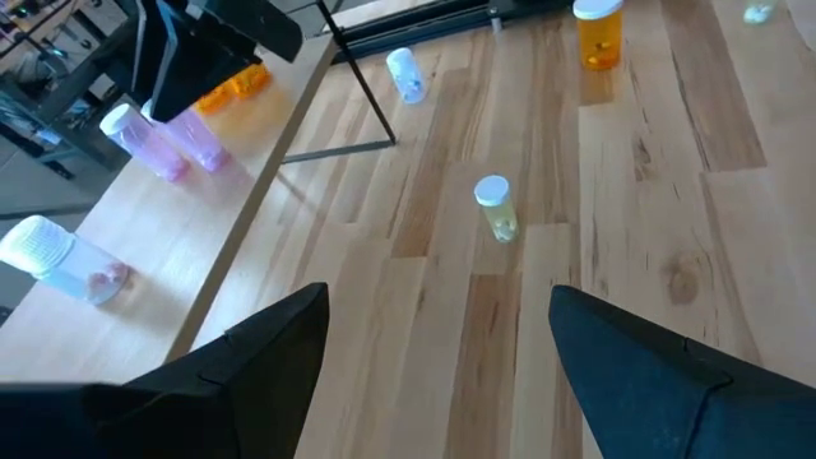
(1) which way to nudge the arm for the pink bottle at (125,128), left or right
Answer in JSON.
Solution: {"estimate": "left"}
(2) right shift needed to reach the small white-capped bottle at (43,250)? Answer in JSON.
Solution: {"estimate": false}
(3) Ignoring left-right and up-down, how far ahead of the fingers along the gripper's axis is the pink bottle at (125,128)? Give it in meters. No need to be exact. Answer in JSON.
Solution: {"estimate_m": 0.22}
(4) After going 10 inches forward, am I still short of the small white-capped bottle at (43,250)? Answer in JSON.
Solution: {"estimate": false}
